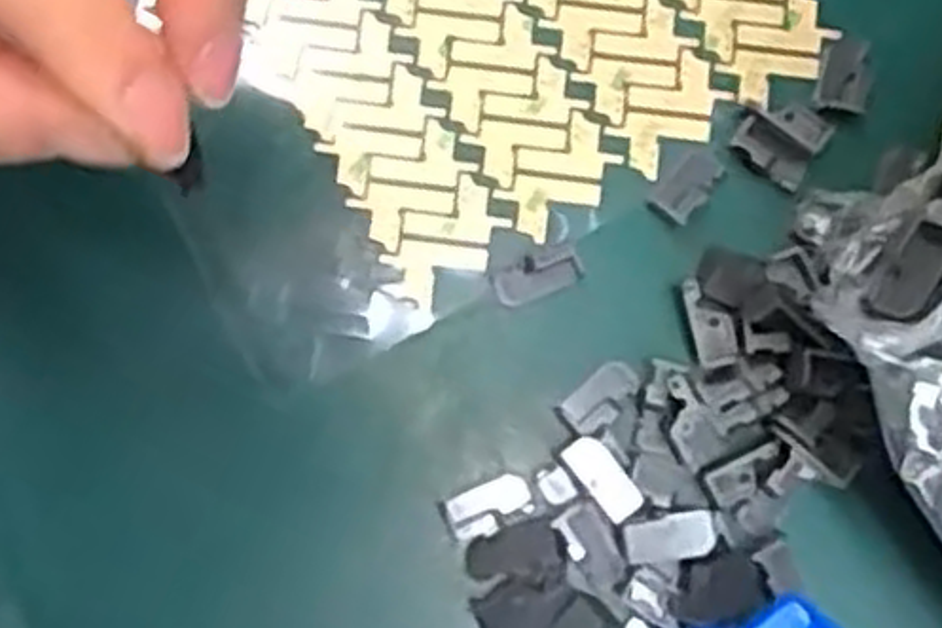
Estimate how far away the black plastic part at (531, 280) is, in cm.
31.2
